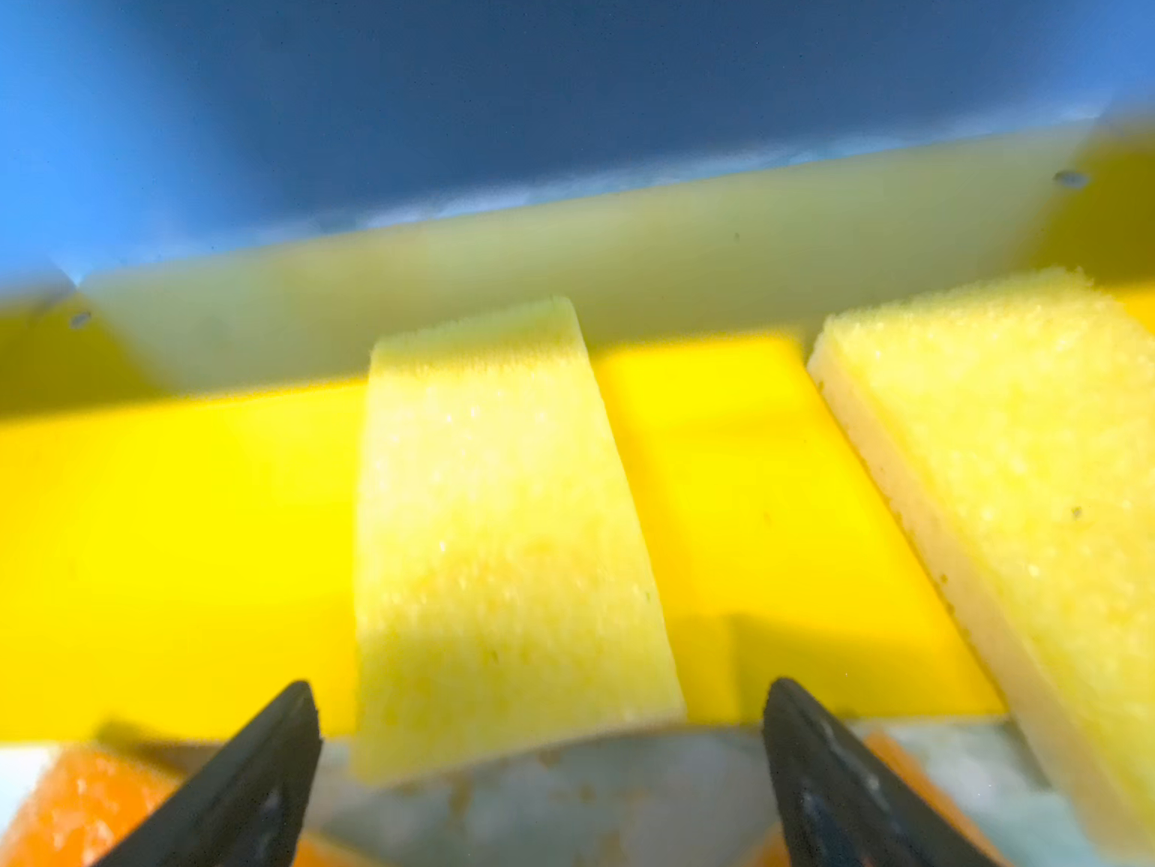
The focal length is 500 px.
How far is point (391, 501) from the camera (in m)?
0.133
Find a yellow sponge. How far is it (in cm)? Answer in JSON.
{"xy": [507, 601], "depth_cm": 11.4}
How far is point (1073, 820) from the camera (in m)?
0.103
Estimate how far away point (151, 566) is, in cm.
15.7
